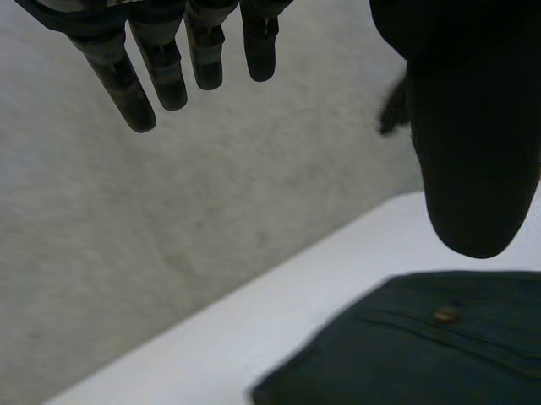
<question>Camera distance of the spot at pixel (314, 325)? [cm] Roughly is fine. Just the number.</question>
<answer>45</answer>
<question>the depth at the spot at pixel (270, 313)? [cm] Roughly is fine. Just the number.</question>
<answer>53</answer>
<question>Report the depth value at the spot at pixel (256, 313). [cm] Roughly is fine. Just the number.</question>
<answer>55</answer>
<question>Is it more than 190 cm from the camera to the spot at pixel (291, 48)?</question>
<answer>nope</answer>
